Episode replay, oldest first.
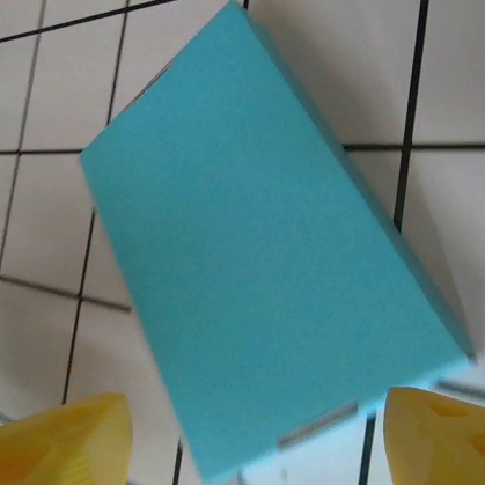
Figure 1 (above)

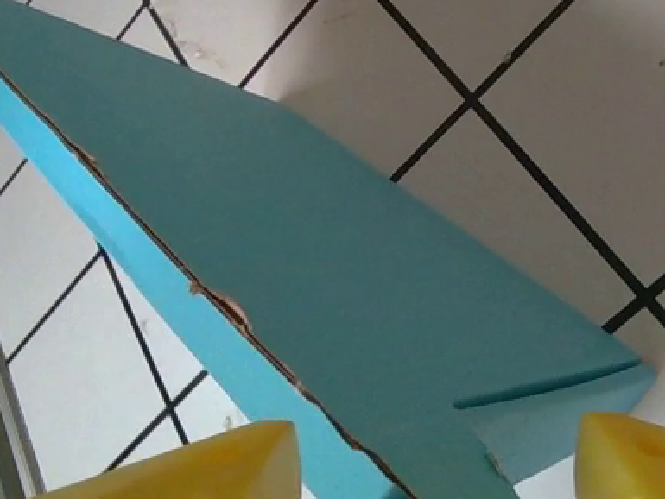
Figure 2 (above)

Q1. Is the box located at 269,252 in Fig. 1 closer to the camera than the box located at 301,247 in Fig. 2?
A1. No

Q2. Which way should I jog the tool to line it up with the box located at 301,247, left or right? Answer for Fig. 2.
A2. Left

